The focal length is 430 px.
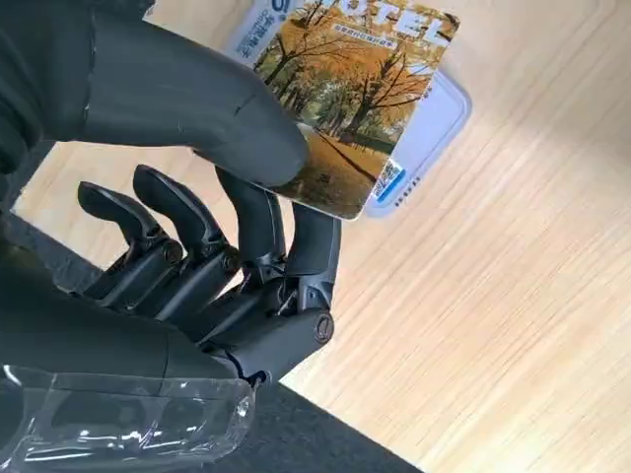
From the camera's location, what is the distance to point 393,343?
0.910ft

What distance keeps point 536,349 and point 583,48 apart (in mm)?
187

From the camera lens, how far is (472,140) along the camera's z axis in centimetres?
25.2

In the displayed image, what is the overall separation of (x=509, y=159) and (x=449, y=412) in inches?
6.78

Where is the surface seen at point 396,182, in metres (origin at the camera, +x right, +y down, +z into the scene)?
(0.042, -0.028, 0.226)

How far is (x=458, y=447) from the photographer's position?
30.2 cm

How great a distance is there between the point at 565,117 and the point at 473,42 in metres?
0.071

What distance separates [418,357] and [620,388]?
0.149 m

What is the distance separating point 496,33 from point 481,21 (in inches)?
0.42

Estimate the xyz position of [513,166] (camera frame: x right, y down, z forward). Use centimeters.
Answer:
(11.8, -4.2, 25.9)

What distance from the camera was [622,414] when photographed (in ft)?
1.013

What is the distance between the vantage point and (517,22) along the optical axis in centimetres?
24.1

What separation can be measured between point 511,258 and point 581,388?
114 mm

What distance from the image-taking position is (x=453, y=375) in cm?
28.9

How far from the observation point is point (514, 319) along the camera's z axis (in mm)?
283

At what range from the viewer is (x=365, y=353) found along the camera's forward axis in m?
0.276

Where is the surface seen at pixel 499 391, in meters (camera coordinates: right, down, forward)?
(0.125, 0.106, 0.295)

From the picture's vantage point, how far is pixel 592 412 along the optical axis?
12.06 inches
